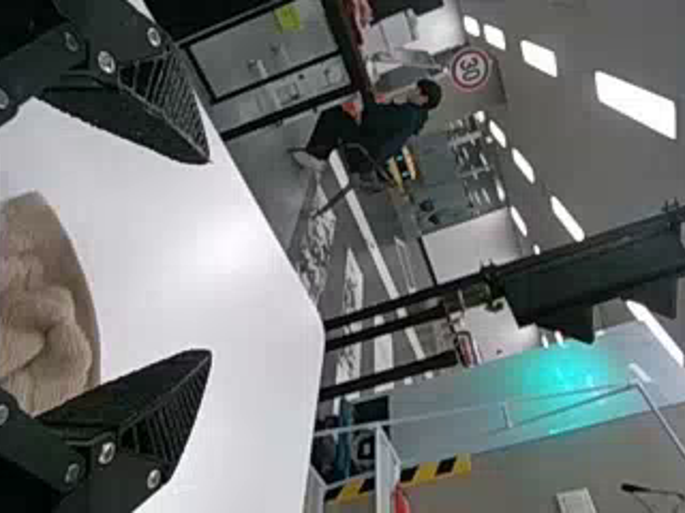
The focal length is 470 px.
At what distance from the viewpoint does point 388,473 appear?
1916mm

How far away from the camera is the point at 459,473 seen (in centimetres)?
204.4

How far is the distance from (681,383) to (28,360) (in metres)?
2.46

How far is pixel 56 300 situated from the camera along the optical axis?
0.31 m

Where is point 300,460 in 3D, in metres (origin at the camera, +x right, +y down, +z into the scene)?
(-0.044, 0.222, 0.509)

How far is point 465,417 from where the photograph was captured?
7.446 ft

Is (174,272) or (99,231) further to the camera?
(174,272)

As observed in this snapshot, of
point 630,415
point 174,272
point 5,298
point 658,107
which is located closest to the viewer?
point 5,298

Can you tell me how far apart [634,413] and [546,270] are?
0.78 m

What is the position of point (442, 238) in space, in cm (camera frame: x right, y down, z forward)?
(192.6, -35.1, 881.9)

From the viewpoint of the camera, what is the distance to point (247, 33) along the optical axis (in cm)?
277.6

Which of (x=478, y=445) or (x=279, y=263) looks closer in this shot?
(x=279, y=263)

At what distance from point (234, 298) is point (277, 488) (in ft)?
0.63

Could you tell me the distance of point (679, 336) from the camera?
3875 millimetres

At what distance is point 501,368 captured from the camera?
8.045 feet

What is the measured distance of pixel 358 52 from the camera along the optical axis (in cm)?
141.6

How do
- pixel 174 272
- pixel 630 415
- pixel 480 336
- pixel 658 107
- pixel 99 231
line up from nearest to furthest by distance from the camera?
pixel 99 231
pixel 174 272
pixel 630 415
pixel 658 107
pixel 480 336

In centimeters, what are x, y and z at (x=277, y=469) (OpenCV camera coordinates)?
(-6.3, 20.9, 46.2)

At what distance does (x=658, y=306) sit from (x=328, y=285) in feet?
7.86

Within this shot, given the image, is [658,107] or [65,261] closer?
[65,261]

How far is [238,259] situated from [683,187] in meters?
4.11

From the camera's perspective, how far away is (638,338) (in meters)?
2.25

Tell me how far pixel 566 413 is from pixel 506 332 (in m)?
6.49
